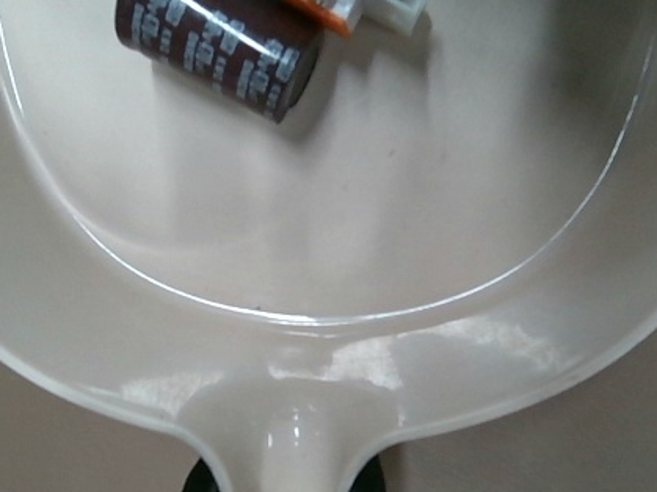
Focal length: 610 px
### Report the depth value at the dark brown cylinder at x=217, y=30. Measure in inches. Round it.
7

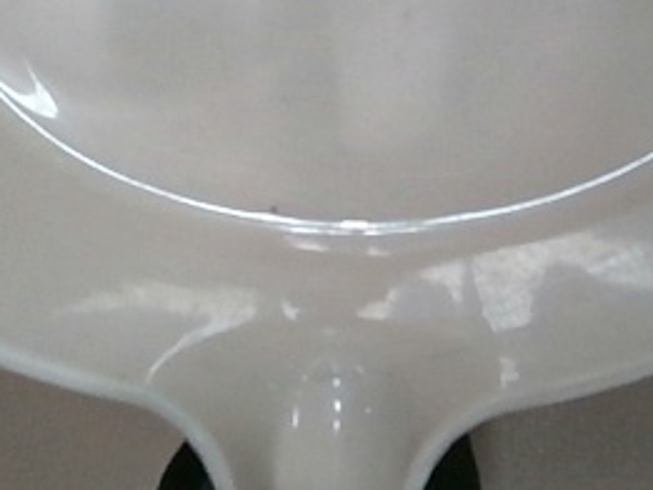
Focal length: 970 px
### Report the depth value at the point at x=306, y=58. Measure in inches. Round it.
8

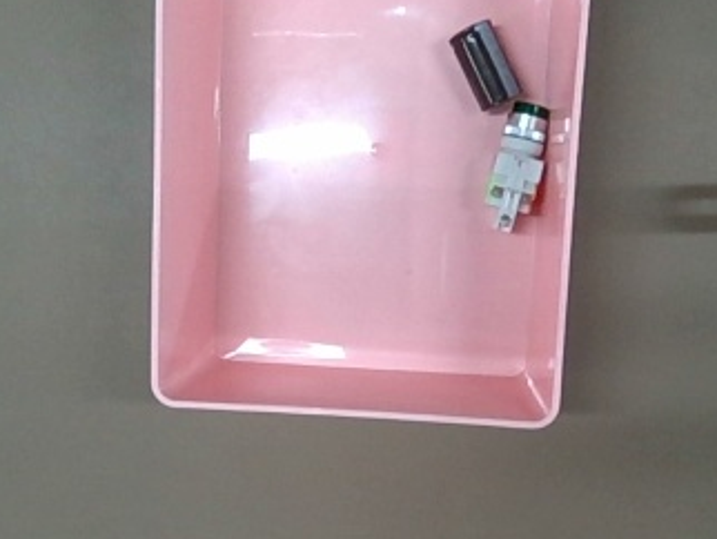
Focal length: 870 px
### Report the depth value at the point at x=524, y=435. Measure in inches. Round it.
23

